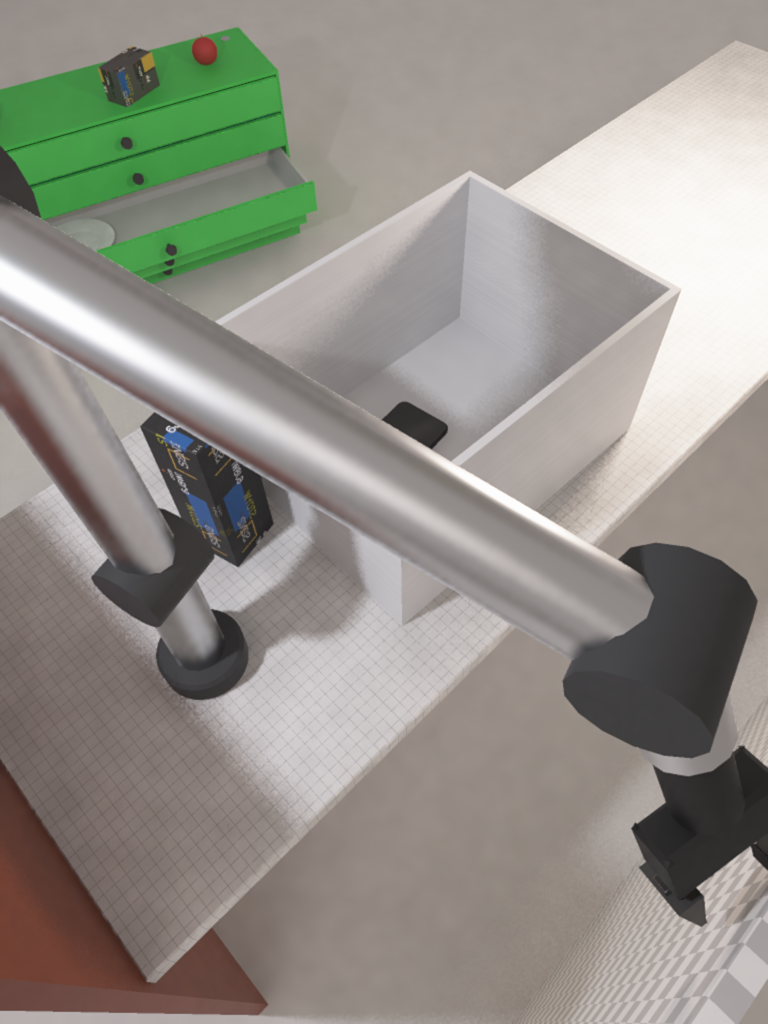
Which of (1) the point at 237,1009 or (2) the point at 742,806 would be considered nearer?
(2) the point at 742,806

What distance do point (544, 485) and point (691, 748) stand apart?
0.539 metres

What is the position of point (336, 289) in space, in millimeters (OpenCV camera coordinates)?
(-54, -252, 852)

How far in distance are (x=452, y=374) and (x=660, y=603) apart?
28.13 inches

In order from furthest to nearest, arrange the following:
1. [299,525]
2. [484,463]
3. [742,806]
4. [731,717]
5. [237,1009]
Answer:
[237,1009] > [299,525] > [484,463] > [742,806] > [731,717]

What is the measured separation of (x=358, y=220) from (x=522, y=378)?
1.458 meters

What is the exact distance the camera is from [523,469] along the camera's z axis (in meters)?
0.774

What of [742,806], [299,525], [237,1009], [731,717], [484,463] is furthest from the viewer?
[237,1009]

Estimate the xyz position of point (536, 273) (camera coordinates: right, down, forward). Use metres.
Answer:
(0.184, -0.288, 0.907)

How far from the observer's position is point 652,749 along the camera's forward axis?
1.172ft

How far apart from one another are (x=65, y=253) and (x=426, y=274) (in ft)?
2.189

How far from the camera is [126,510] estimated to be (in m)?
0.535

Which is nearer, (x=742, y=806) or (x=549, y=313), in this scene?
(x=742, y=806)

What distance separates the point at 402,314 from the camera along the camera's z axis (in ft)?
3.189

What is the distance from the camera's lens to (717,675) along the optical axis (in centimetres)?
32.4

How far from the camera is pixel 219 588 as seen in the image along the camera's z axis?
84.2 centimetres

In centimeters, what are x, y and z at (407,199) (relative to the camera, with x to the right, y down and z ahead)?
(7.2, -96.1, 231.1)

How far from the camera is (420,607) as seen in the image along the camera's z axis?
0.815m

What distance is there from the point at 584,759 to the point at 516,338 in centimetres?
78.4

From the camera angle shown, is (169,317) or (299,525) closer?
(169,317)

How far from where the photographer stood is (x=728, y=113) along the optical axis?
4.461ft

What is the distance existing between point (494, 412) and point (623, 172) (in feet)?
1.942

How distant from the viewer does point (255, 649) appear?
0.800 m
